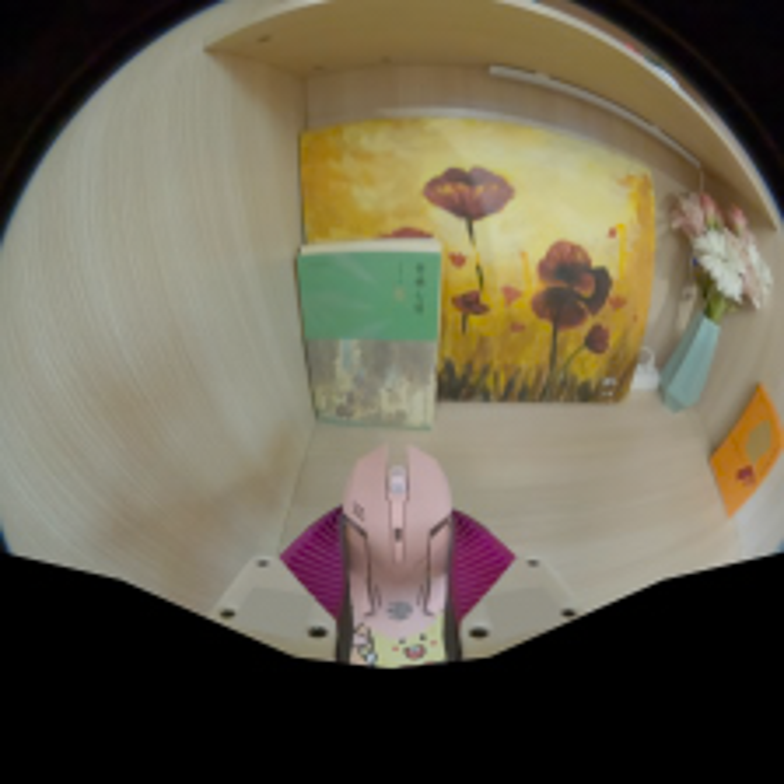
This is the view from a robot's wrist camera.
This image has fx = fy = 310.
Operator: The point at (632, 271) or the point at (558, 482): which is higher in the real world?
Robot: point at (632, 271)
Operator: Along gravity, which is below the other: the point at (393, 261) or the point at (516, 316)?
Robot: point at (516, 316)
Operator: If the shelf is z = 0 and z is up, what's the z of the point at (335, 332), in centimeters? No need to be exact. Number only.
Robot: 14
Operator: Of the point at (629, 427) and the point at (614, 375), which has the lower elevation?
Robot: point at (629, 427)
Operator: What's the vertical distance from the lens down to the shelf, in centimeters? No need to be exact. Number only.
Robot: 33
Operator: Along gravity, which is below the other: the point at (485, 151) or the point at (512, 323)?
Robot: point at (512, 323)
